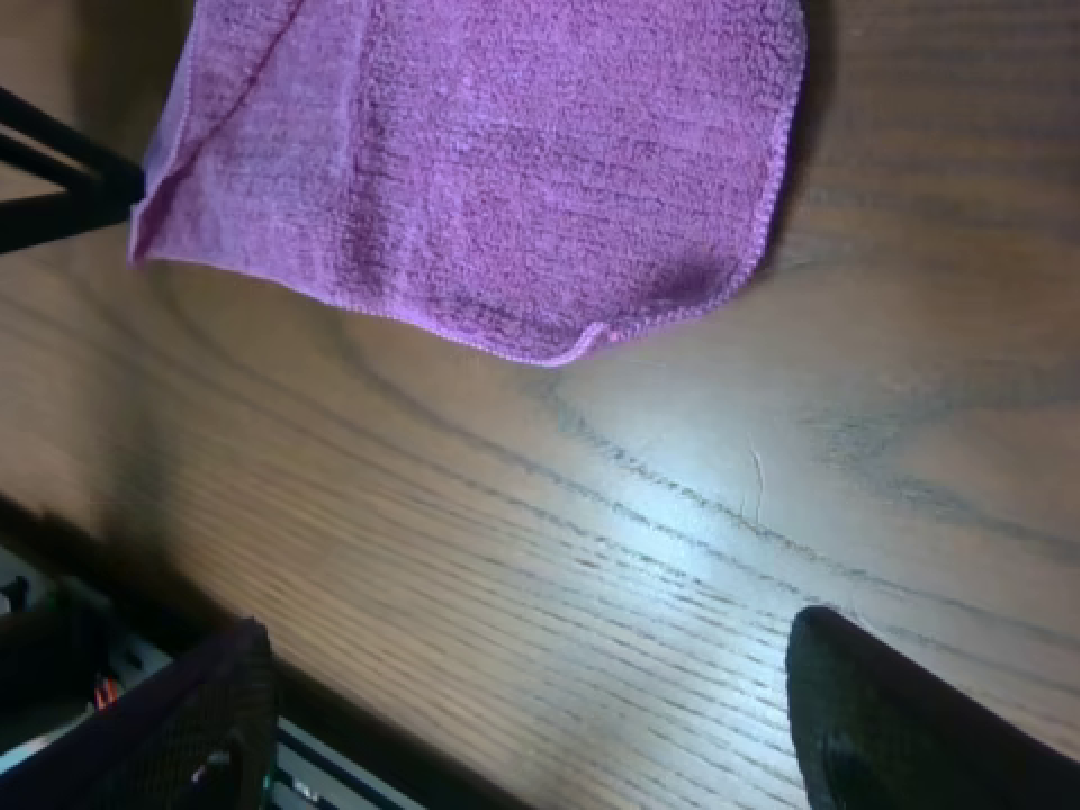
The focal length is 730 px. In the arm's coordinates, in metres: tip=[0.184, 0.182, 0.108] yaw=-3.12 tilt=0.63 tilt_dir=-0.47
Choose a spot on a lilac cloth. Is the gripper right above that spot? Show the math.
Lilac cloth: pixel (489, 167)
Going straight down, the gripper lands at: (761, 475)
Gap right in the image ≈ -0.086 m
Gap up in the image ≈ 0.087 m
Image right, in the arm's axes = (cos(yaw), sin(yaw)) = (cos(-3.12), sin(-3.12)) = (-1.000, -0.022)
Image up, in the arm's axes = (-sin(yaw), cos(yaw)) = (0.022, -1.000)
Move = gap right × image right + gap up × image up = -0.086 × (-1.000, -0.022) + 0.087 × (0.022, -1.000) = (0.088, -0.085) m
New position = tip + move = (0.184, 0.182) + (0.088, -0.085) = (0.272, 0.097) m
Length of the move = √(0.088² + (-0.085)²) = 0.122 m
Lined up (within 0.02 m)? 0.122 ≥ 0.02, so no
